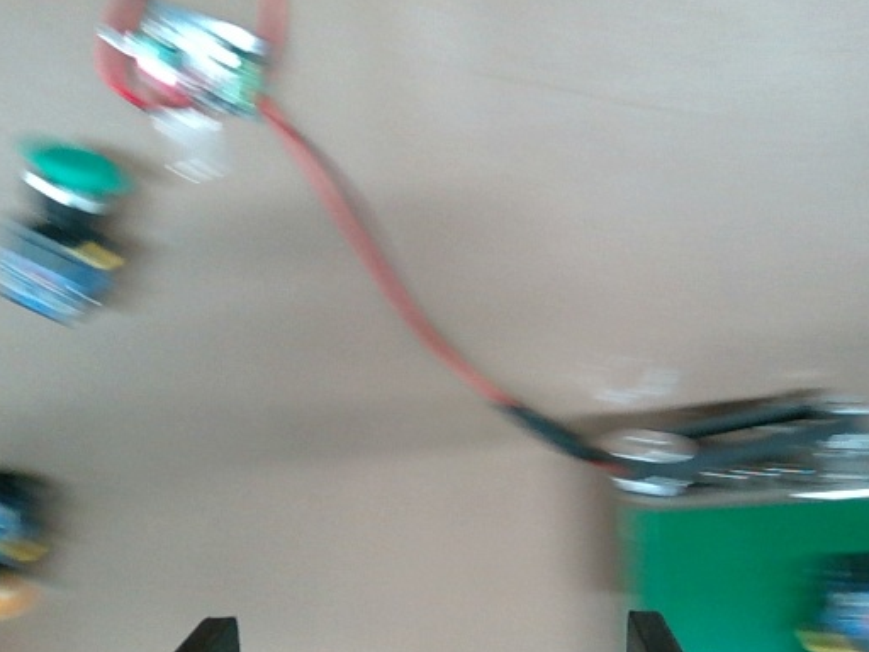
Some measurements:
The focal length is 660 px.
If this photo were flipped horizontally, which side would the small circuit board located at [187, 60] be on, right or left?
right

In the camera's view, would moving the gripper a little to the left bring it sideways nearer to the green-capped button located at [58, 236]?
yes

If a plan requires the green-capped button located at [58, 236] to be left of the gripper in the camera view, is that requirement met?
yes

